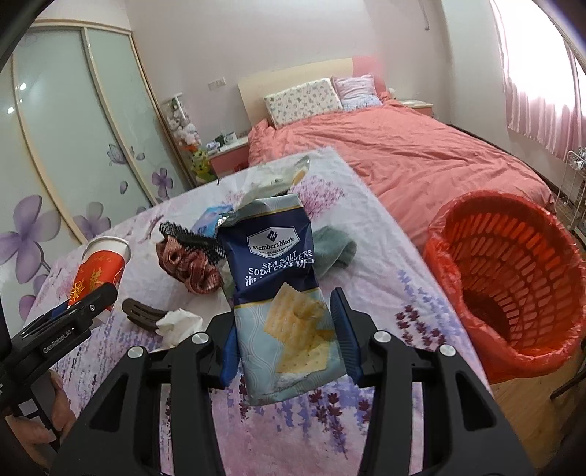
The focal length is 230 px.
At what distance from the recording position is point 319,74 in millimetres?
1739

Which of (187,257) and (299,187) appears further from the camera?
(299,187)

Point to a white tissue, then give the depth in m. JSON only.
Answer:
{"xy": [180, 326], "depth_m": 0.154}

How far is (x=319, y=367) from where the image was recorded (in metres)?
0.093

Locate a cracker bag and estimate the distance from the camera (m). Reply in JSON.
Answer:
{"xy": [278, 286], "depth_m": 0.098}

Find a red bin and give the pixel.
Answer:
(513,278)

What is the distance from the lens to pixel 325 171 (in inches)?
15.42

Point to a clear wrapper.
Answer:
(278, 176)

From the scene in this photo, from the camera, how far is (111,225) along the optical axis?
1.058 meters

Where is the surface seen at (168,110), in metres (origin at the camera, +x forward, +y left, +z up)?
(1.696, 1.217, 1.254)

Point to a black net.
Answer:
(194,238)

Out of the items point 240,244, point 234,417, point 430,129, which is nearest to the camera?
point 240,244

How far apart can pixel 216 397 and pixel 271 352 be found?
4.53 inches

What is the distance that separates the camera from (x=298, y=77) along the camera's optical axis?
1746 millimetres

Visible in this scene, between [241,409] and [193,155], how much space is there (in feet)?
7.452

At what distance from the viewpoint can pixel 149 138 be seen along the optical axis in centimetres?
158.4

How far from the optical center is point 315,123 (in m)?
1.649

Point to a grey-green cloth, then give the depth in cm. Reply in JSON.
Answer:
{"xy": [333, 253], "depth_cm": 19.8}

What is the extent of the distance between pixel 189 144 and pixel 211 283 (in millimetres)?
2166

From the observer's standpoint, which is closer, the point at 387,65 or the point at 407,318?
the point at 407,318

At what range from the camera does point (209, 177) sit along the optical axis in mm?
2128

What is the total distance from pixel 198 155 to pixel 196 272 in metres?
2.147

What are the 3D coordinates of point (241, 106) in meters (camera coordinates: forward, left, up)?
(1.927, 0.507, 1.320)
